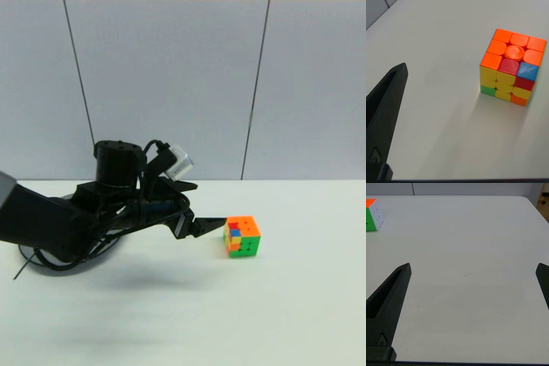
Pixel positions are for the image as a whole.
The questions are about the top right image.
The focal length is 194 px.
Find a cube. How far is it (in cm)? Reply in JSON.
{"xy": [513, 66], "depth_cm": 18.9}
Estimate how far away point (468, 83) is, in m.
0.25
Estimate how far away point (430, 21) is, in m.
0.32
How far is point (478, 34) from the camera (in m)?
0.30
